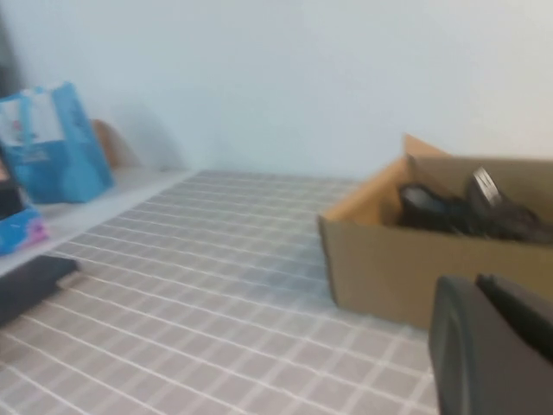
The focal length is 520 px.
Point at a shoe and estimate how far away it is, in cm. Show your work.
Location: (511, 220)
Opposite edges: (467, 186), (534, 242)
Size in pixels = sqrt((534 - 467)^2 + (242 - 186)^2) = 87 px
Actual size ≈ 9.6 cm
Depth = focal length * actual size / size in pixels = 520 * 9.6 / 87 = 57.4 cm
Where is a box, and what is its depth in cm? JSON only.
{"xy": [384, 265], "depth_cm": 55.4}
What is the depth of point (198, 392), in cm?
54.5
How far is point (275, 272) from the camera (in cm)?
74.7
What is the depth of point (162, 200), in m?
1.157
